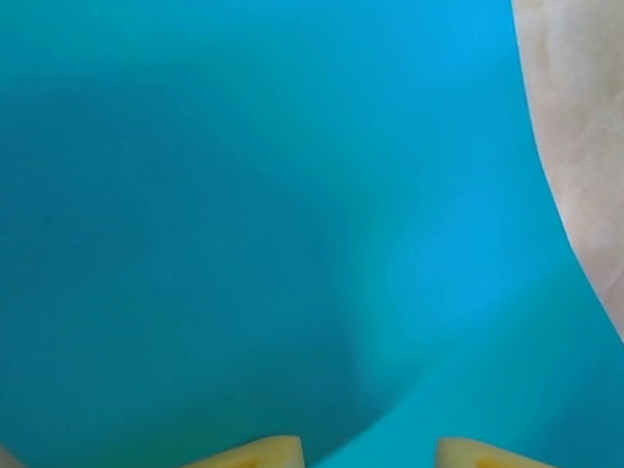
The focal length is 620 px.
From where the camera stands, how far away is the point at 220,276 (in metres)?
0.085

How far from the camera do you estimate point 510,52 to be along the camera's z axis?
10.8 cm

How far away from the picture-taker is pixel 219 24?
79mm

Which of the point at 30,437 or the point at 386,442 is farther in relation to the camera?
the point at 386,442

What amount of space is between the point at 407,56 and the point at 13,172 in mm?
59

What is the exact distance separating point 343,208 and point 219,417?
0.117 feet

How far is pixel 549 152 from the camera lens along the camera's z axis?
118mm

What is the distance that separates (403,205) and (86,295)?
5.1 centimetres

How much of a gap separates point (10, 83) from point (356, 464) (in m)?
0.077

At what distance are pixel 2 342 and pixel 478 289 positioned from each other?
0.265 feet

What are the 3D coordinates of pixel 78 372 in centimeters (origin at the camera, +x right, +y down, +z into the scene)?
(-2.8, 1.6, 7.5)

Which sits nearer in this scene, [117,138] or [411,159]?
[117,138]

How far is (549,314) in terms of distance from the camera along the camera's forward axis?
5.12 inches

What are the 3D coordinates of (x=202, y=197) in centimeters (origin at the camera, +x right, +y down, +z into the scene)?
(-1.4, -0.5, 8.2)

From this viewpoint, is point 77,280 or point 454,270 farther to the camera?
point 454,270

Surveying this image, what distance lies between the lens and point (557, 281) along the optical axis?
129mm

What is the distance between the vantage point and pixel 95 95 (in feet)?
0.237

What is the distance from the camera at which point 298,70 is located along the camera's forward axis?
8.7 centimetres

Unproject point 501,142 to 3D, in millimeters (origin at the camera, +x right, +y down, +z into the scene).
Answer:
(35, -17, 111)

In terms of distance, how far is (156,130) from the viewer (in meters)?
0.077
